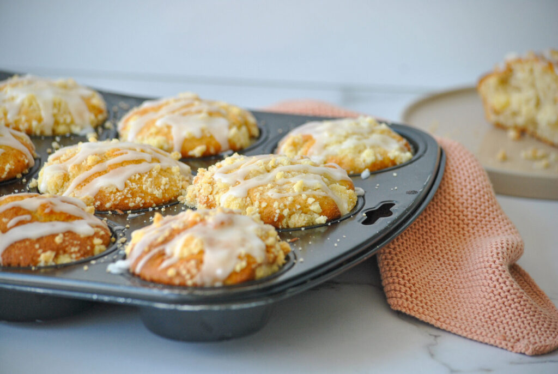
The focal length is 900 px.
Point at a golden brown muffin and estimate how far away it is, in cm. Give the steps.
Location: (275, 189)
Opposite edges: (188, 187), (355, 195)
Size in pixels = √((355 - 188)² + (195 - 187)²) = 167 px
Actual size ≈ 7.6 cm
Distance = focal length × actual size / size in pixels = 900 × 7.6 / 167 = 41.0 cm
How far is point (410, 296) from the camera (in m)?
0.397
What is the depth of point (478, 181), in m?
0.469
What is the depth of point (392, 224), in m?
0.396
